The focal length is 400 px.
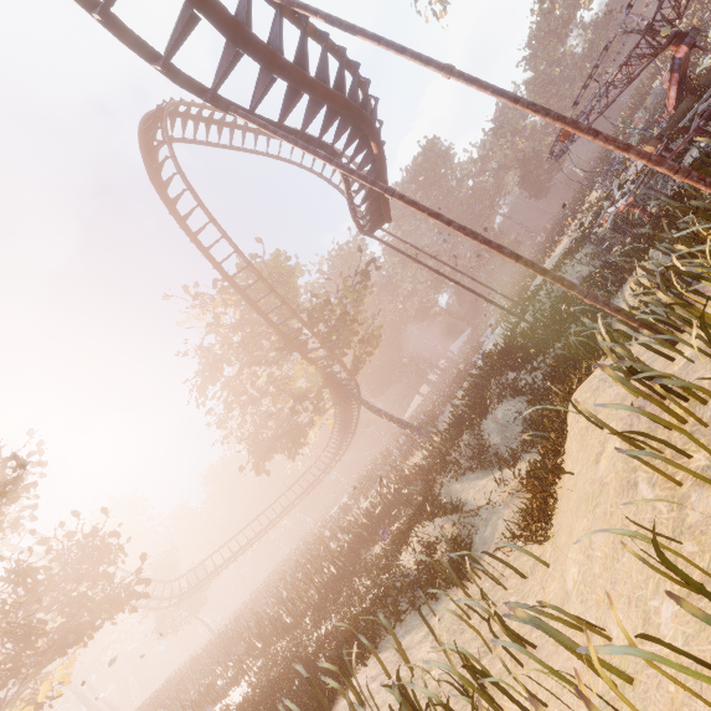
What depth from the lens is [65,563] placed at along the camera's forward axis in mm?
15722

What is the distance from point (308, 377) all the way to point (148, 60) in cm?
1953

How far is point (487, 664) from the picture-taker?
6048 millimetres

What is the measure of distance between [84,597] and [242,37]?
58.3 feet

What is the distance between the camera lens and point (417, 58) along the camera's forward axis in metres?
6.86

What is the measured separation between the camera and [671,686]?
2.84m

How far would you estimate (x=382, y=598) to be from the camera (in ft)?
32.4

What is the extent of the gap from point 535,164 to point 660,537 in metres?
59.8

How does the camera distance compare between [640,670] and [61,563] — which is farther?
[61,563]

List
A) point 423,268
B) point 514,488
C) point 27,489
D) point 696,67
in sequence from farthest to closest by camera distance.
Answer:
point 423,268 > point 696,67 > point 27,489 > point 514,488

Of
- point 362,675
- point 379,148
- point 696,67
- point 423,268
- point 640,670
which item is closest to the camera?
point 640,670

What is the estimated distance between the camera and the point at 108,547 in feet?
53.4

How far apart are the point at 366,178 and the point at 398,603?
929 cm

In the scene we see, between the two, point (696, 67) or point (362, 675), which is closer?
point (362, 675)

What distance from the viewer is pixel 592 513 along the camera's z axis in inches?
201

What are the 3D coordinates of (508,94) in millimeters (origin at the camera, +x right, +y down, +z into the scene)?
(2479, -4219, 6488)

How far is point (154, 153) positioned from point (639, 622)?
23885mm

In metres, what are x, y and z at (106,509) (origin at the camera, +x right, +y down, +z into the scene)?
(-9.99, 6.18, 15.88)

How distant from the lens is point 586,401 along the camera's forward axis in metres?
7.88

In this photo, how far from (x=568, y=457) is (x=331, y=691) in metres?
6.69

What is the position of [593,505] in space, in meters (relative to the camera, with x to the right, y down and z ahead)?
(3.11, 1.96, 5.14)

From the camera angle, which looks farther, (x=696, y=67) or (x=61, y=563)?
(x=696, y=67)

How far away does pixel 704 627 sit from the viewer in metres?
2.81
